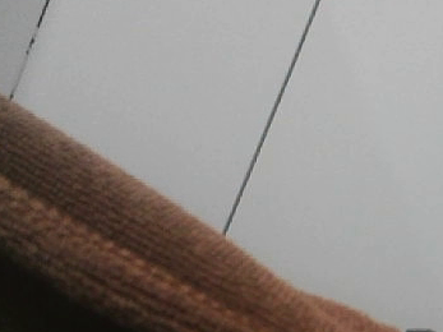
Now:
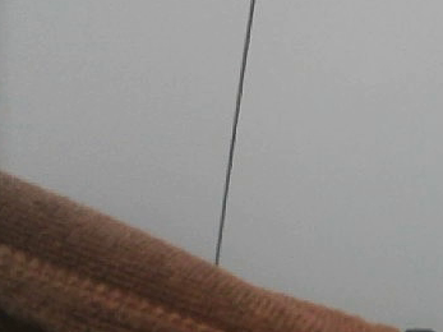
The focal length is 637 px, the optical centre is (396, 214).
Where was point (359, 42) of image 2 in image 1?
[343, 223]
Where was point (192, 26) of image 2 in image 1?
[190, 184]
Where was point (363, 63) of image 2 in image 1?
[343, 242]
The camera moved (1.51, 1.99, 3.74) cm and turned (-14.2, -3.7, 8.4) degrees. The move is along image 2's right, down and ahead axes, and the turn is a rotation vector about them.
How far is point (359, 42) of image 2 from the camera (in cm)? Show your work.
Same point in image 1: (343, 223)
Lens distortion: small
Without the rotation = (343, 223) rotated by (14.2, 3.7, -8.4) degrees = (374, 68)
Disparity in y = 68 − 42 = 26 px
Pixels from centre = 68 − 214 = -146 px
Depth = (focal length × move down − pixels from centre × move ahead) / disparity = (637 × 1.99 − (-146) × 3.74) / 26 = (1267.63 − (-546.04)) / 26 = 1813.67 / 26 = 69.8 cm
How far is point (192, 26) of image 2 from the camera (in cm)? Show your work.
Same point in image 1: (190, 184)
Lens distortion: small
Without the rotation = (190, 184) rotated by (14.2, 3.7, -8.4) degrees = (214, 52)
Disparity in y = 52 − 26 = 26 px
Pixels from centre = 52 − 214 = -162 px
Depth = (focal length × move down − pixels from centre × move ahead) / disparity = (637 × 1.99 − (-162) × 3.74) / 26 = (1267.63 − (-605.88)) / 26 = 1873.51 / 26 = 72.1 cm
